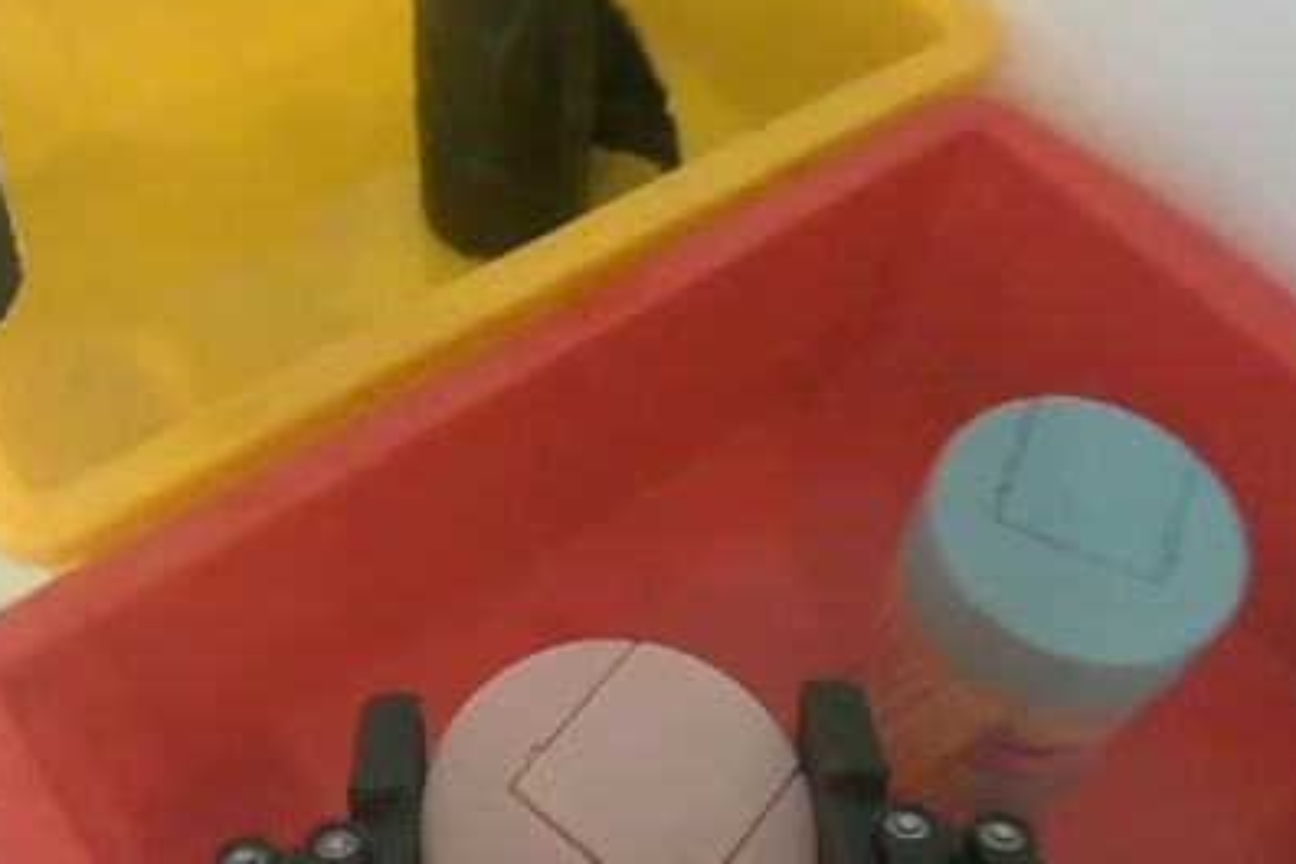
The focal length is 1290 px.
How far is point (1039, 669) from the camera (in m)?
0.192
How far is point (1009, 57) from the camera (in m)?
0.296
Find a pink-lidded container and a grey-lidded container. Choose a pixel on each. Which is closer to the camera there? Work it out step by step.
Pink-lidded container: at (613, 810), depth ≈ 16.9 cm
Grey-lidded container: at (1065, 548), depth ≈ 19.6 cm
Depths: 16.9 < 19.6
Answer: pink-lidded container
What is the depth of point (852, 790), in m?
0.160
